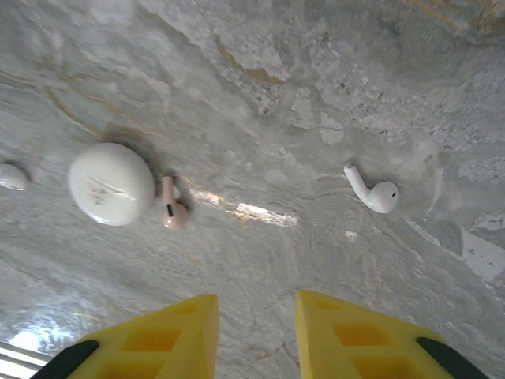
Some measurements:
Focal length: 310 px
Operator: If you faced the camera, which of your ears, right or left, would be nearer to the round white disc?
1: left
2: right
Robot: 2
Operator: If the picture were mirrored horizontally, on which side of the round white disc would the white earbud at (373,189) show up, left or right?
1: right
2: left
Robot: 2
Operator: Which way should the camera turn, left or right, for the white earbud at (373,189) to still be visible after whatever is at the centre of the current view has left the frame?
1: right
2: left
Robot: 1
